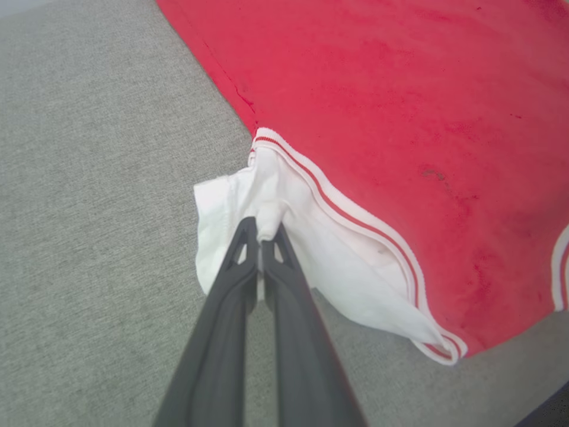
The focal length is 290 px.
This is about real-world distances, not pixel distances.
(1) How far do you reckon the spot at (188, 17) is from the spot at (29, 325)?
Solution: 26.1 centimeters
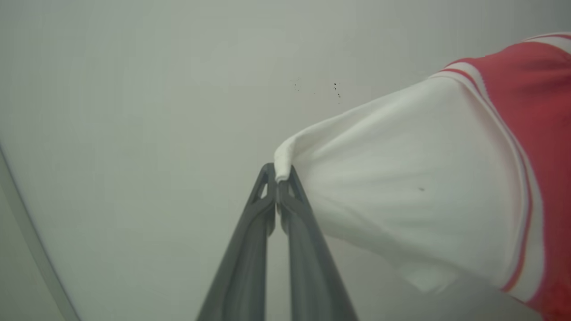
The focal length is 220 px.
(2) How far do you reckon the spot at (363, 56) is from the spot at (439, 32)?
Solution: 17.9 centimeters
